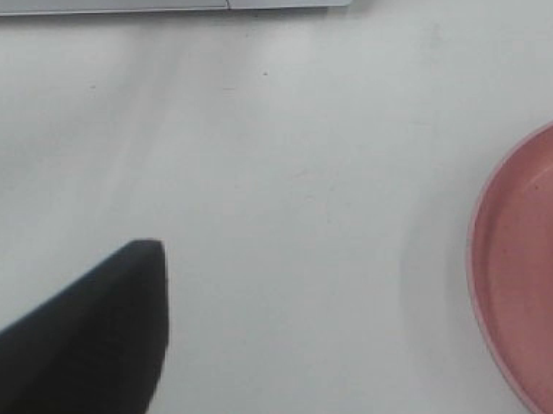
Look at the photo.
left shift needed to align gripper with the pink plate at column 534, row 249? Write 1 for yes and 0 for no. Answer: 0
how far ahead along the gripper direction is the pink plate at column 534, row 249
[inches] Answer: 9.1 in.
